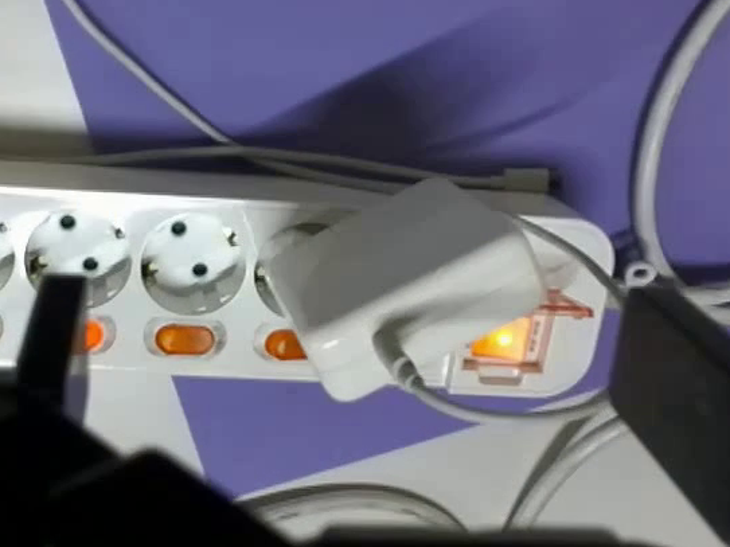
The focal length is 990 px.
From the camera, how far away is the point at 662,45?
1.352 feet

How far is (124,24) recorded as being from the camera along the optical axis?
35.4 centimetres

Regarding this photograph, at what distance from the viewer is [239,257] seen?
1.207 feet

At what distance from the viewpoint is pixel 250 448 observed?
1.436 feet

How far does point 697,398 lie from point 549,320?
0.249 meters

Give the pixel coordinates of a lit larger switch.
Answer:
[500,342]

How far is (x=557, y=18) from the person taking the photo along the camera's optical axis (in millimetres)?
397

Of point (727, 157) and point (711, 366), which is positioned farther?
point (727, 157)

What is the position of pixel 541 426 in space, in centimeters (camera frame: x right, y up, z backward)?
(7.6, -6.8, -47.1)

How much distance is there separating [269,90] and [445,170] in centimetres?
8.0

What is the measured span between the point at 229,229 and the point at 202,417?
107mm

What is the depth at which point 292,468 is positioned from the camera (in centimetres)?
44.6

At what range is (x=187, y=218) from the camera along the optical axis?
0.364 m

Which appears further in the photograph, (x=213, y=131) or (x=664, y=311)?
(x=213, y=131)

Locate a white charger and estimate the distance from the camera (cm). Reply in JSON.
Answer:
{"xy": [410, 274], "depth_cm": 30.3}

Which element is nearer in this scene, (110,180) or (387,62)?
(110,180)

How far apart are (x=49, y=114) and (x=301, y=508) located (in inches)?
8.27

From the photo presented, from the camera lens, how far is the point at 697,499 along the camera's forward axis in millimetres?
151

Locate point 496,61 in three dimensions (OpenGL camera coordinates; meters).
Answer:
(0.050, 0.083, -0.397)

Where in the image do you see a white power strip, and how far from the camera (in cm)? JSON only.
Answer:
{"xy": [131, 280], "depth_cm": 35.1}
